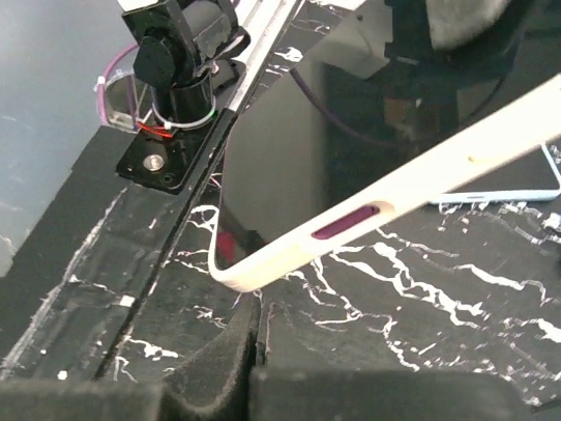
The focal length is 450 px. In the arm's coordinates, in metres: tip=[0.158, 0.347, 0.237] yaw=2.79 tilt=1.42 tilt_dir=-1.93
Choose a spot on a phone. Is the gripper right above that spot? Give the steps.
Phone: at (377, 127)
Going straight down, the gripper lands at: (261, 306)
Error right in the image: about 0.024 m
Error up in the image: about 0.014 m
Image right, in the arm's axes = (cos(yaw), sin(yaw)) = (cos(2.79), sin(2.79)) = (-0.939, 0.344)
Image up, in the arm's axes = (-sin(yaw), cos(yaw)) = (-0.344, -0.939)
Move = error right * image right + error up * image up = 0.024 * (-0.939, 0.344) + 0.014 * (-0.344, -0.939) = (-0.027, -0.005) m
New position = tip + move = (0.158, 0.347) + (-0.027, -0.005) = (0.131, 0.342) m
Distance to move = sqrt((-0.027)^2 + (-0.005)^2) = 0.027 m
Lined up (within 0.02 m)? 0.027 >= 0.02, so no
